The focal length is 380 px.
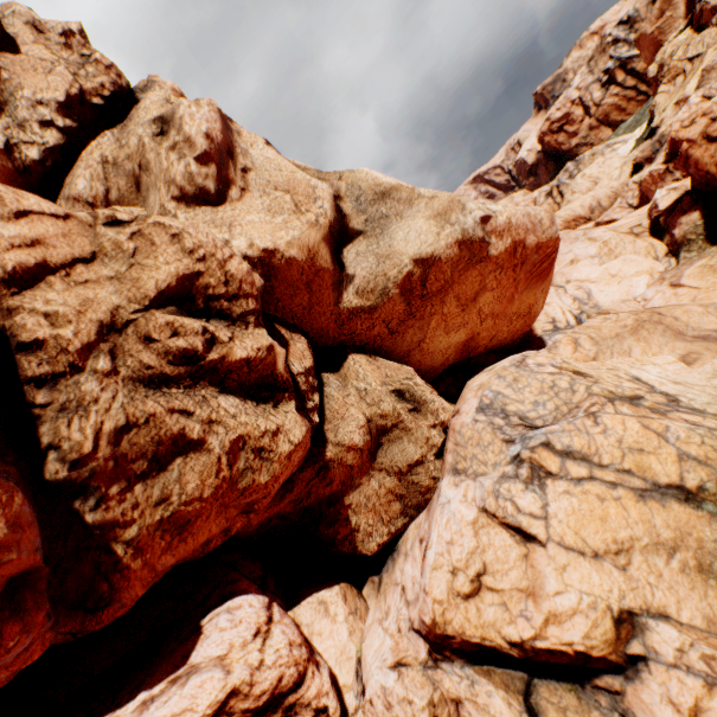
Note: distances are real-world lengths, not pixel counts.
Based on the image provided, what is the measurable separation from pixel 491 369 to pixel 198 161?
370 inches

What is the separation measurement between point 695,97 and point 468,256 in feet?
58.5

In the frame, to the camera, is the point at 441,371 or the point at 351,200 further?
the point at 441,371

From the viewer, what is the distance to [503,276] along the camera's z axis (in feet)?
34.4

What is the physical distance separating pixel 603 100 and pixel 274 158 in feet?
277

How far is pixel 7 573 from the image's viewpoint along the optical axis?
5.01 metres

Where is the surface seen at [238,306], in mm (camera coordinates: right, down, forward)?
(-2481, -1078, 7818)

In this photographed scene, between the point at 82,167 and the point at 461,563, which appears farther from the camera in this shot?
the point at 82,167

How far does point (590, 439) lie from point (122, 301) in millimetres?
9698

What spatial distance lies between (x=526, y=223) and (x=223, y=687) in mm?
12399

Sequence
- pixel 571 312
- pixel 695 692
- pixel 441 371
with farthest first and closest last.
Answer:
pixel 571 312 > pixel 441 371 > pixel 695 692

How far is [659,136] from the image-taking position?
21.5 meters

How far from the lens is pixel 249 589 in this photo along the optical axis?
9.58 m

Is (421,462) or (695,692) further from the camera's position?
(421,462)

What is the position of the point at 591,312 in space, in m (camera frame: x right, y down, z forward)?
(9.24, -1.83, 15.25)

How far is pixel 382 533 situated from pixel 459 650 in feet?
12.3

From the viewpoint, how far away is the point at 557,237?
10732mm

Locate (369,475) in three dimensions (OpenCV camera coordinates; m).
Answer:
(0.29, 3.28, 10.55)

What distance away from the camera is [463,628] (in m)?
7.14

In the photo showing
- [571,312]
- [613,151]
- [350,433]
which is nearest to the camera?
[350,433]

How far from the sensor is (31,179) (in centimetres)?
1033

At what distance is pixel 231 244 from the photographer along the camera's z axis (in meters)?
8.44

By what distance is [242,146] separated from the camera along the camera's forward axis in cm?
990
